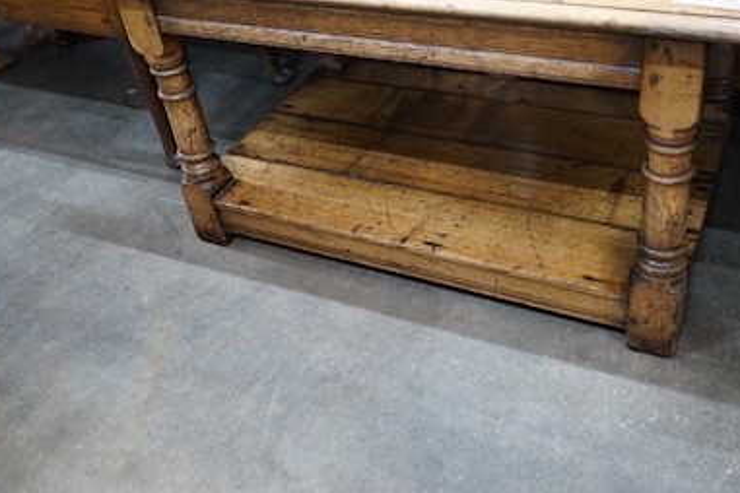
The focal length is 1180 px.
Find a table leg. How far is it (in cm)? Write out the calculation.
Location: (665, 193)
Opposite edges: (653, 352), (676, 41)
Size in the image = √((676 - 653)² + (352 - 41)²) = 312 px
Physical size ≈ 38.7 cm
Distance = focal length × physical size / size in the image = 1180 × 38.7 / 312 = 146.4 cm
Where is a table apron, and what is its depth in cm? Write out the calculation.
Location: (410, 39)
Opposite edges: (154, 12), (639, 63)
Size in the image = √((639 - 154)² + (63 - 12)²) = 488 px
Physical size ≈ 61.6 cm
Distance = focal length × physical size / size in the image = 1180 × 61.6 / 488 = 149.0 cm
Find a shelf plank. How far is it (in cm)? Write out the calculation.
Location: (453, 183)
Opposite edges: (232, 152), (702, 218)
Size in the image = √((702 - 232)² + (218 - 152)²) = 475 px
Physical size ≈ 74.8 cm
Distance = focal length × physical size / size in the image = 1180 × 74.8 / 475 = 185.8 cm
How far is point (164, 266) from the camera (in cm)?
191.5
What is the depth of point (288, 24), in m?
1.588
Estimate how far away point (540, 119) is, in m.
1.989
